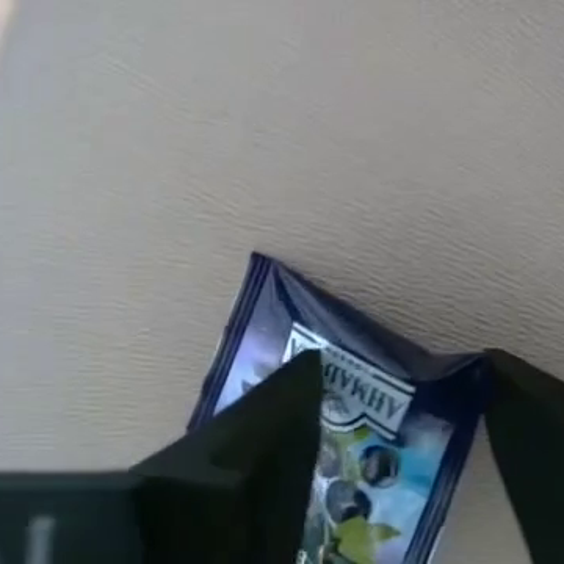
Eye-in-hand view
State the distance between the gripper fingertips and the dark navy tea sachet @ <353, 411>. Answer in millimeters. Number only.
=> 19
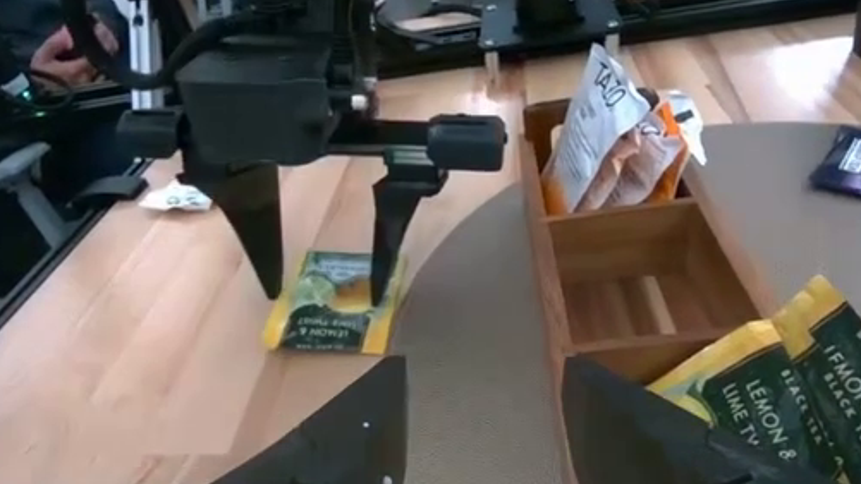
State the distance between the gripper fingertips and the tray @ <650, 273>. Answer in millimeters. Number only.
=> 182
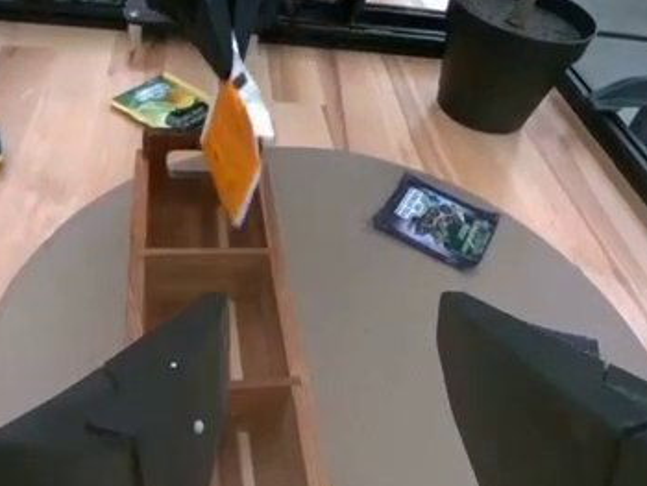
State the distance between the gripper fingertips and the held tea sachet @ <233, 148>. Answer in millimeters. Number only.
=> 185
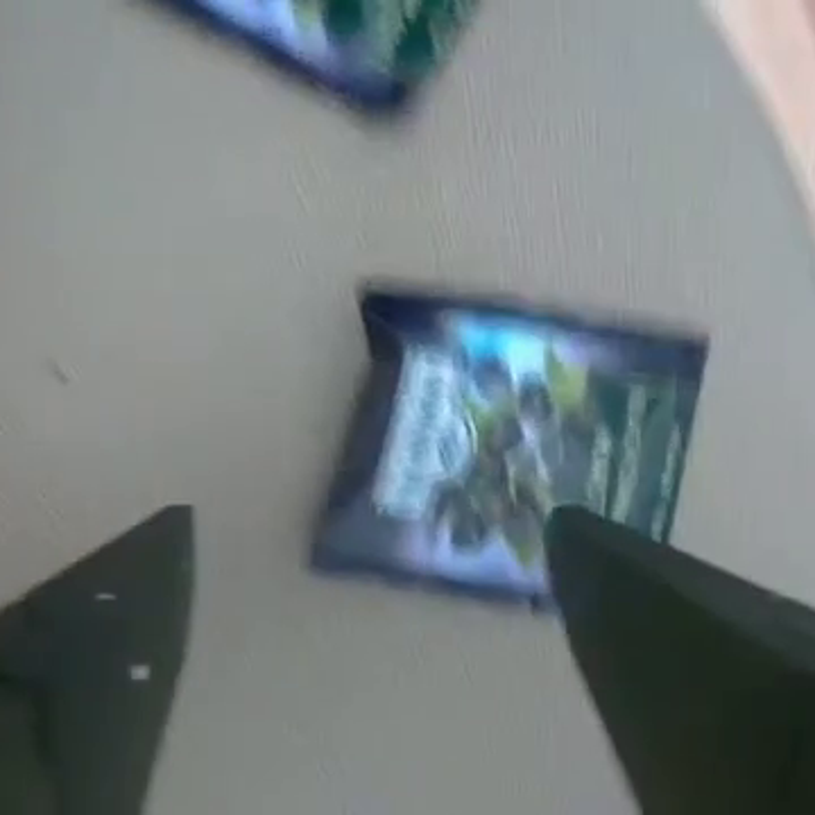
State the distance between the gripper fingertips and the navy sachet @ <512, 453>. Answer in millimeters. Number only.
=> 61
